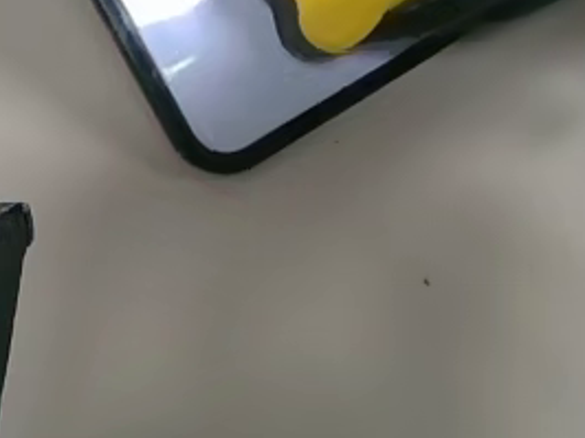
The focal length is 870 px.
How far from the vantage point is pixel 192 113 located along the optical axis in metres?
0.175

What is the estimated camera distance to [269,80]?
0.586 ft

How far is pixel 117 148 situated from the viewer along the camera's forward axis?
18.4 cm

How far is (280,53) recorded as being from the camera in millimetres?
178

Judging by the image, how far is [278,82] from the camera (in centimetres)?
17.9

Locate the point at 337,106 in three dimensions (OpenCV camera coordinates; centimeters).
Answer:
(0.9, -2.4, 18.6)

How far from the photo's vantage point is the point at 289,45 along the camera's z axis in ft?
0.579

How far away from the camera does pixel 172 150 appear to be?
18.5 cm

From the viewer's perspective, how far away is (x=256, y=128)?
0.180 meters

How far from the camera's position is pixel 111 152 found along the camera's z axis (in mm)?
184
